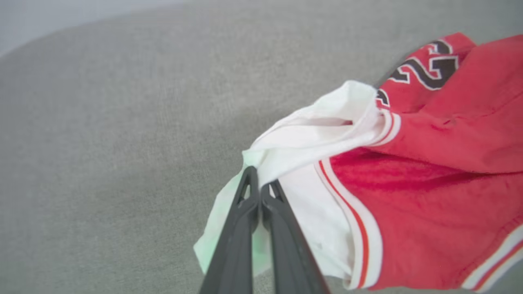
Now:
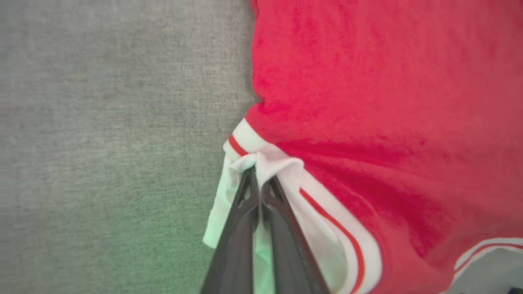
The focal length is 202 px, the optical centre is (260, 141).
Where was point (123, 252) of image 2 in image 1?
out of view
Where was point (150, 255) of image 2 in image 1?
out of view
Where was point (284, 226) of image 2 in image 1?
on the gripper
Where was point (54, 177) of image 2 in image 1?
out of view
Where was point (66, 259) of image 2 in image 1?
out of view
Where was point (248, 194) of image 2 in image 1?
on the gripper
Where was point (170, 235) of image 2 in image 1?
out of view
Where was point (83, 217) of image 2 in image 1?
out of view
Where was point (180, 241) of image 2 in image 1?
out of view
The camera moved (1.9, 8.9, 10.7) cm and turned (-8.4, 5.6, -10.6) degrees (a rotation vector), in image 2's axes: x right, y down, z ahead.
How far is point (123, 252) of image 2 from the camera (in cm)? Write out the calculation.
In image 1: out of view, so can't triangulate
Depth ≈ 9.4 cm
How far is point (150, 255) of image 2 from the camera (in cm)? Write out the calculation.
In image 1: out of view, so can't triangulate
Depth ≈ 9.7 cm
